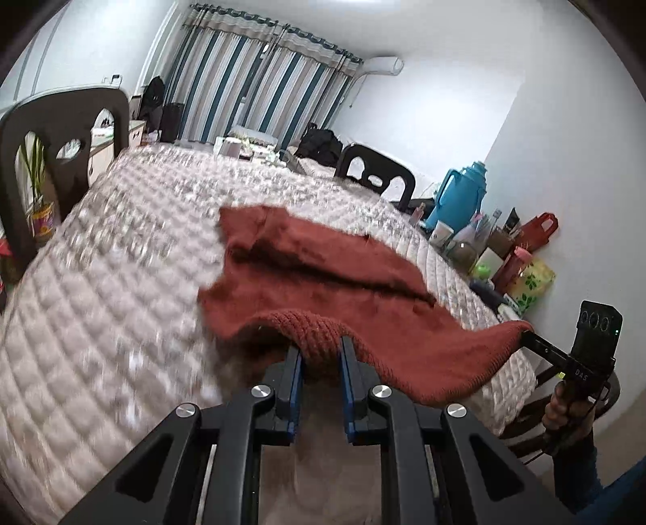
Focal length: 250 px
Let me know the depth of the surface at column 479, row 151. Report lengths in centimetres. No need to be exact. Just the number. 176
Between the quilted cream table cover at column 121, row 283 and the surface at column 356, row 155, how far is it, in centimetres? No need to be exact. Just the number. 86
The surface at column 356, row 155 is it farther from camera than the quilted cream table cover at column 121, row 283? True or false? true
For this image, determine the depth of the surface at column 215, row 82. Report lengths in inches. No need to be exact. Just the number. 109
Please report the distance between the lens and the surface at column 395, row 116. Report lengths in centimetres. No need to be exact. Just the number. 268
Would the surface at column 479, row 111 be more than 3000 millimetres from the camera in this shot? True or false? false
